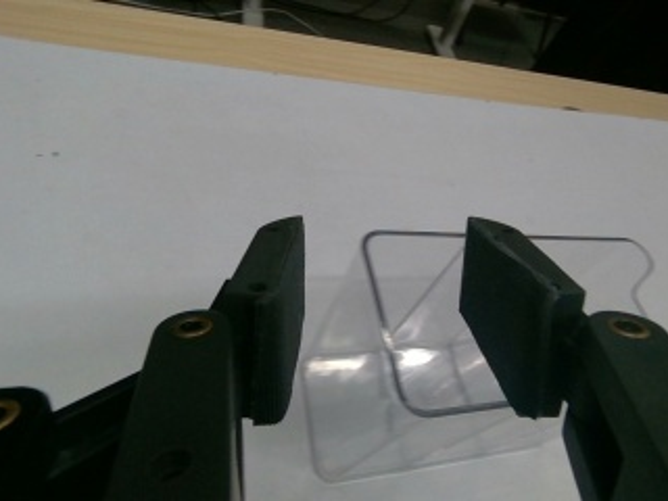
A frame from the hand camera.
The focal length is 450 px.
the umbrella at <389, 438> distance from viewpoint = not visible
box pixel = <414, 366>
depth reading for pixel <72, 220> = 24.0cm
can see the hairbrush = false
